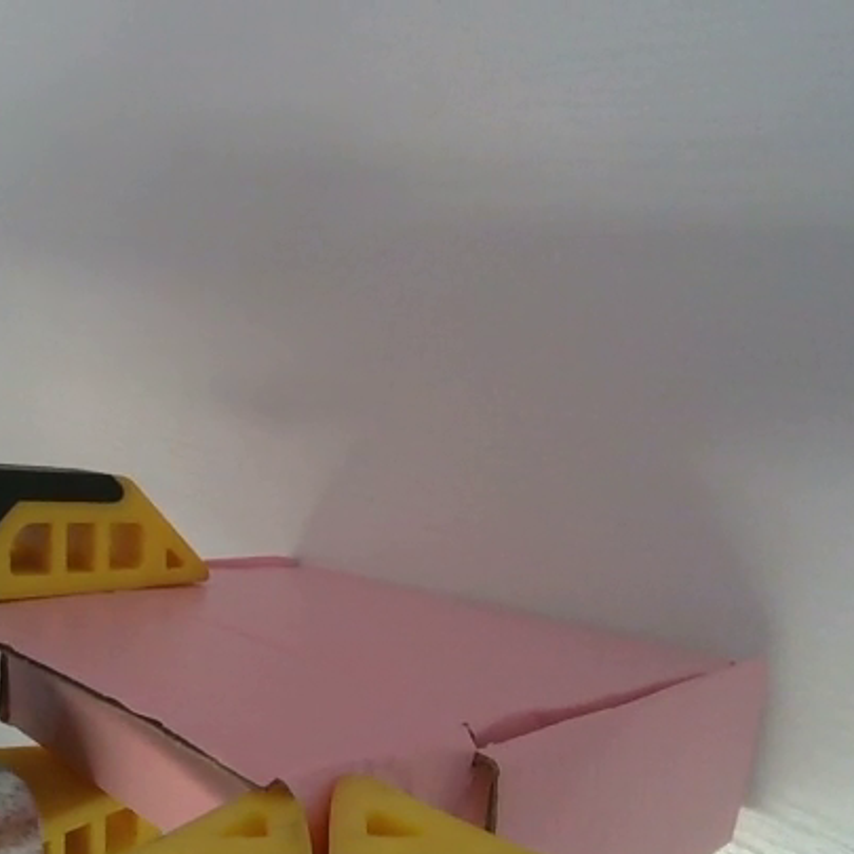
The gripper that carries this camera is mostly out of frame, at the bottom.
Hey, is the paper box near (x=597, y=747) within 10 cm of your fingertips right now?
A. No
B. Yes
B.
